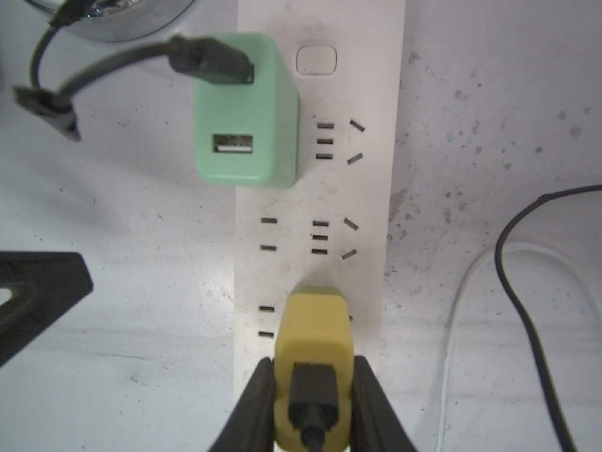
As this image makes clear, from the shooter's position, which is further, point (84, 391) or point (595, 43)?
point (84, 391)

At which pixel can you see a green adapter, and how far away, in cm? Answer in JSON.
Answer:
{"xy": [245, 113], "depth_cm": 8.0}

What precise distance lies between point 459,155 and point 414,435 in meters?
0.161

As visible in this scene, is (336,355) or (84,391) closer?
(336,355)

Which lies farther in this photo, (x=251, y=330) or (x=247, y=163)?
(x=251, y=330)

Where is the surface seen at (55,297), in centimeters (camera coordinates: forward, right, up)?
(8.4, -7.7, -2.1)

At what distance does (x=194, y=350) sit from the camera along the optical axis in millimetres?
172

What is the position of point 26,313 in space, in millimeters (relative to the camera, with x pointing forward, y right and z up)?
(78, -80, -24)

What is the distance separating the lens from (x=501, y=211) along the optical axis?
0.439 ft

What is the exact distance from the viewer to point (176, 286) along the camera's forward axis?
0.557 feet

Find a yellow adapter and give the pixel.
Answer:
(312, 324)

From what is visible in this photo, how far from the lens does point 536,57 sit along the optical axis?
4.88 inches

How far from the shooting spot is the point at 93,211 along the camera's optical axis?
0.174 m

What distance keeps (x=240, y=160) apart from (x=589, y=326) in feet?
0.662

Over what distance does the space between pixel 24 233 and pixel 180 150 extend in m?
0.127

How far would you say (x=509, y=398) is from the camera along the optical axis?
5.62 inches

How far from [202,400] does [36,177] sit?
0.177m

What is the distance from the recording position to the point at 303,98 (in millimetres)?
116

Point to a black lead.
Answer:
(312,394)

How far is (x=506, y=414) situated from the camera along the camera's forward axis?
14.4 centimetres
